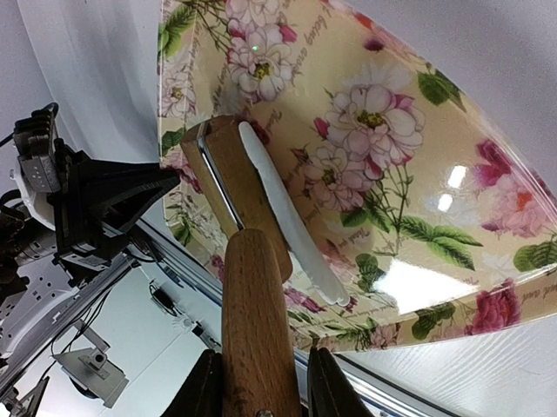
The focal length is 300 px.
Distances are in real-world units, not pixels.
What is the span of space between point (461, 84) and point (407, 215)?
0.06 metres

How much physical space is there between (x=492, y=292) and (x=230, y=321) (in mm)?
113

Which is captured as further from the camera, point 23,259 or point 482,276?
point 23,259

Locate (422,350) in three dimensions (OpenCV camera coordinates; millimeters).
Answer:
(105, 99, 177)

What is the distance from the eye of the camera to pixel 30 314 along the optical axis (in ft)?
1.18

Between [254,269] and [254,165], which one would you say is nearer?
[254,269]

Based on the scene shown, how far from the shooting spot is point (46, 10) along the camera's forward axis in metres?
0.20

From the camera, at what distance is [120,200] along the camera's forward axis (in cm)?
21.2

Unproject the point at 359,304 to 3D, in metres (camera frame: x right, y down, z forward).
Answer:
(0.057, 0.062, 0.183)

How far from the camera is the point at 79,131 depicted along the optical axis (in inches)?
14.59

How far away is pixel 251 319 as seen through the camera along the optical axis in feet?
0.31

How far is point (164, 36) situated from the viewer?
4.87 inches

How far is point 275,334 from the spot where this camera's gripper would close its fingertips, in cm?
1.2

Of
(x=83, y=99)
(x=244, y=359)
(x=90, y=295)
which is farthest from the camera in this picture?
(x=90, y=295)

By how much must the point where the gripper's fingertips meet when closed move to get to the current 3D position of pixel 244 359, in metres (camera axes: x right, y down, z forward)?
(-0.010, -0.007, -0.013)

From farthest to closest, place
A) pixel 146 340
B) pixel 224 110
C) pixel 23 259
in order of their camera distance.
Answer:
pixel 146 340 → pixel 23 259 → pixel 224 110

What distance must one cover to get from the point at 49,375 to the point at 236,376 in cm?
117.6

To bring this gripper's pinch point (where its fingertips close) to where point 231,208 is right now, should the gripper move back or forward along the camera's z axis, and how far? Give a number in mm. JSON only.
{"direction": "forward", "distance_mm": 41}

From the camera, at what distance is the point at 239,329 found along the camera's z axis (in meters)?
0.09

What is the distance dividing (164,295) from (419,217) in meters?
0.89

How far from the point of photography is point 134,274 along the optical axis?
2.947ft

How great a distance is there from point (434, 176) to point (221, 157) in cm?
8.7

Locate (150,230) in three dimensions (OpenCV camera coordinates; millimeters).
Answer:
(-186, 33, 432)

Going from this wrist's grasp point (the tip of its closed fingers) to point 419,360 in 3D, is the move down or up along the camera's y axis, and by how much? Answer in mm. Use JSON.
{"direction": "down", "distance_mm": 63}

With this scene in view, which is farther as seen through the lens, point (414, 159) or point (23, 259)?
point (23, 259)

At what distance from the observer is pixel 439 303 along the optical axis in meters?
0.13

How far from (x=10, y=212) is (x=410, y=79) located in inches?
11.77
